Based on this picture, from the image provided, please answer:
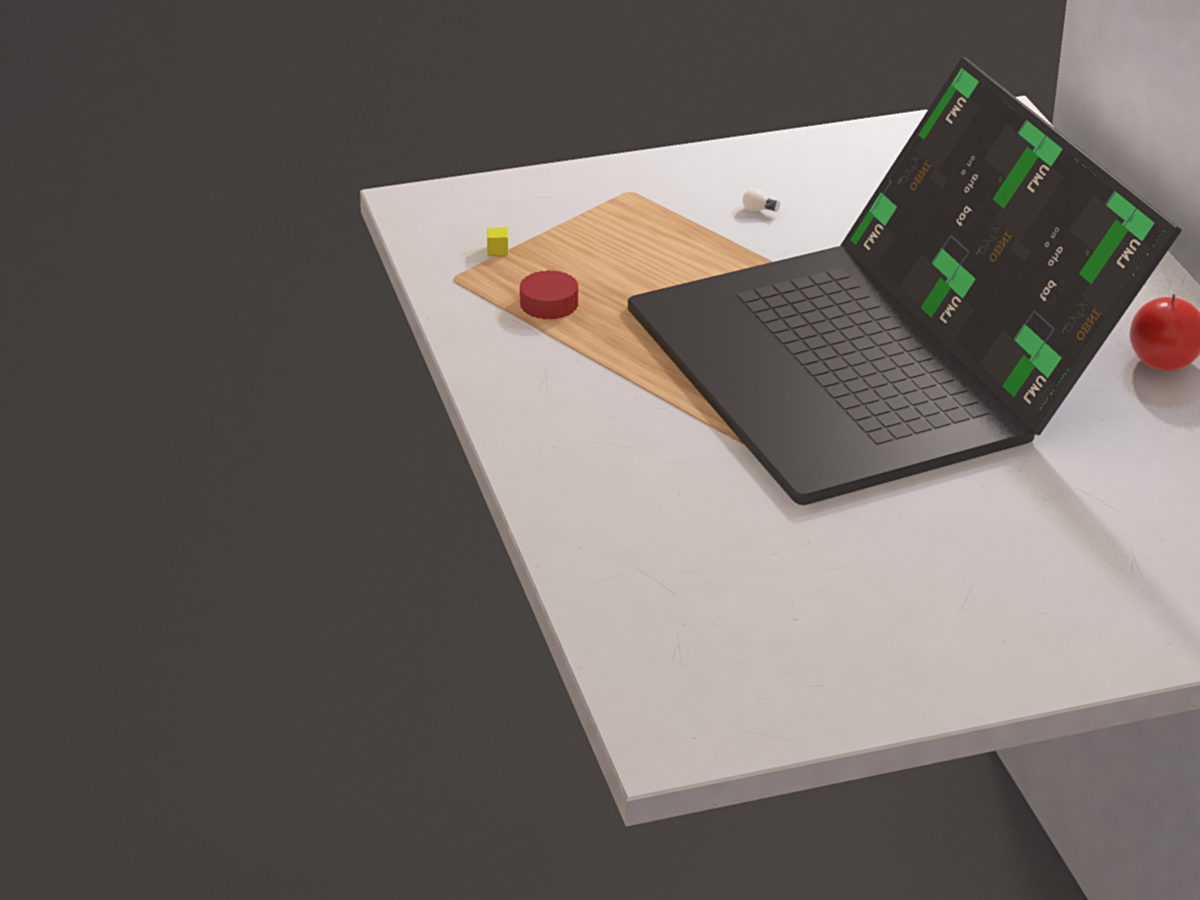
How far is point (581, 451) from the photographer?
7.108ft

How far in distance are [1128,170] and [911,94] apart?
2113 millimetres

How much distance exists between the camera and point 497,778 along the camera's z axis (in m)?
3.170

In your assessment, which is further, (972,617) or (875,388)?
(875,388)

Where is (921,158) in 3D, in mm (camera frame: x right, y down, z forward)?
(300, -272, 2365)

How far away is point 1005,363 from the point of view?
221.3 cm

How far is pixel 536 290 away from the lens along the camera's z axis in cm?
233.7

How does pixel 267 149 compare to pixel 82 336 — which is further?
pixel 267 149

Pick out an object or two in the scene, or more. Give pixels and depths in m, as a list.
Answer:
- bulb (759, 201): 2.483 m
- laptop (922, 304): 2.313 m

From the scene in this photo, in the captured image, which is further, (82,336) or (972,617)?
(82,336)

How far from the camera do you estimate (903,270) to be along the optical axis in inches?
92.27

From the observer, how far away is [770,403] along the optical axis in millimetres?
2202

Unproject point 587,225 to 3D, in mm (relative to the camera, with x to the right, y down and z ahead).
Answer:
(-12, -219, 2473)

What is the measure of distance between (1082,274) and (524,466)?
1.656 ft

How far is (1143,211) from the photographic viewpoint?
213.8cm

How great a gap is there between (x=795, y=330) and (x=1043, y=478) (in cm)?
28.6

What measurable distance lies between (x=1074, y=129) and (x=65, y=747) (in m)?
1.477

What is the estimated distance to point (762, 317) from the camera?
2.313 m
